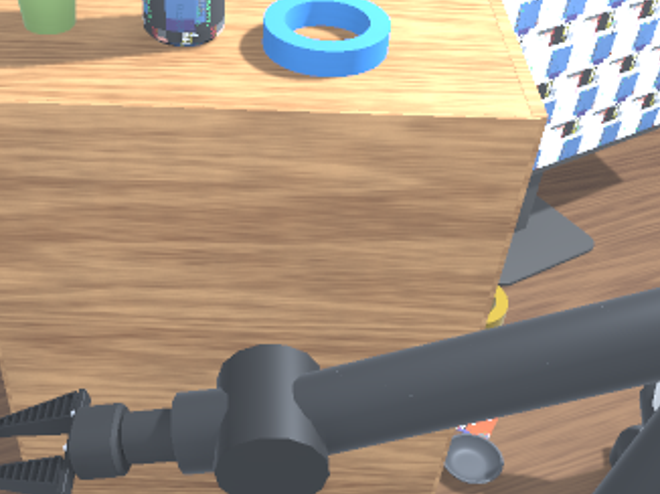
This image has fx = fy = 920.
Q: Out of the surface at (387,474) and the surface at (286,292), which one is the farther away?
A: The surface at (387,474)
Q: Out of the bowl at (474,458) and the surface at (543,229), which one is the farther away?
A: The surface at (543,229)
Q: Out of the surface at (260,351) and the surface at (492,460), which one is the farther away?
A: The surface at (492,460)
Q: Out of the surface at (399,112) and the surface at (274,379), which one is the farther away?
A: The surface at (399,112)
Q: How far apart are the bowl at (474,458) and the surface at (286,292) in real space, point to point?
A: 44.8 cm
